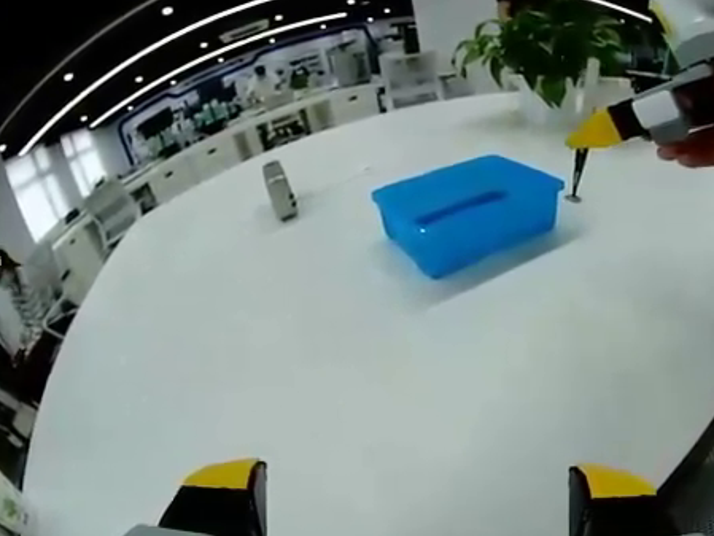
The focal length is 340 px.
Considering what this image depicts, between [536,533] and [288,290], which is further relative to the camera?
[288,290]

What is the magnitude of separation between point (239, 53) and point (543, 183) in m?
6.03

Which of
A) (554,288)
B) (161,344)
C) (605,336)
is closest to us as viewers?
(605,336)

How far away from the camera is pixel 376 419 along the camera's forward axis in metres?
0.20

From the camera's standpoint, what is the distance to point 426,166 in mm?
536

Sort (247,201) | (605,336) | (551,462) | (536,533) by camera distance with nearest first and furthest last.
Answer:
(536,533) → (551,462) → (605,336) → (247,201)

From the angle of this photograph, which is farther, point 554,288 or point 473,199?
point 473,199

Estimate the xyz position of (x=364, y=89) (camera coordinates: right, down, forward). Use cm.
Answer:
(0.4, -146.1, 248.6)

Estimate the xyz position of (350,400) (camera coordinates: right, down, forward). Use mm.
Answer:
(-6, 89, 218)

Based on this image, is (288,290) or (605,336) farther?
(288,290)

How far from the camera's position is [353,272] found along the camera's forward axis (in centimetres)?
33.7

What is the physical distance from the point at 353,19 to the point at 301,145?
536.7 centimetres

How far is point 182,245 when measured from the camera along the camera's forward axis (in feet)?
1.89

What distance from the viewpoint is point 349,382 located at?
0.23 metres

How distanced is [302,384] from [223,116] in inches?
221.19

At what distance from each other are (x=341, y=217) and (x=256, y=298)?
166 mm

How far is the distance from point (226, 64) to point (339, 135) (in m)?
5.33

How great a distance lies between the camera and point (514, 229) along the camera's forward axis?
29.4 cm

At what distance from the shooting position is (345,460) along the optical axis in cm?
18.1

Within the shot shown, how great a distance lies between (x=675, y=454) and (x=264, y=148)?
17.856 ft

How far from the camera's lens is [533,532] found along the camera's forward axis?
11.2 cm

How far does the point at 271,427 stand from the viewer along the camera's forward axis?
0.708ft

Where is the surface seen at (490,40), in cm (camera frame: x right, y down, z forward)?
(26.4, -52.3, 58.4)
